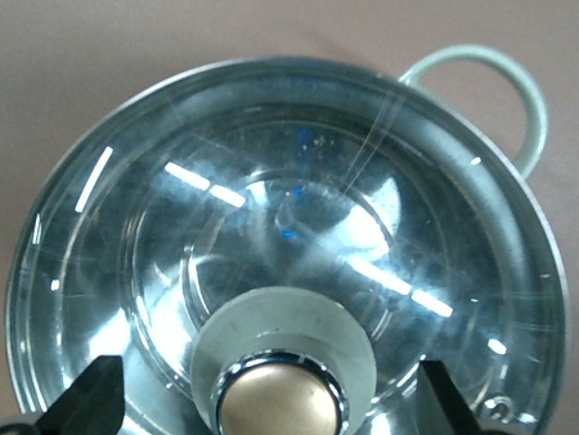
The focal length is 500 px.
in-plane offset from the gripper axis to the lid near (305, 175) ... 0.012 m right / 0.064 m up
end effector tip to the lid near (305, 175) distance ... 0.146 m
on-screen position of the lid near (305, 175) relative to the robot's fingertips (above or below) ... above
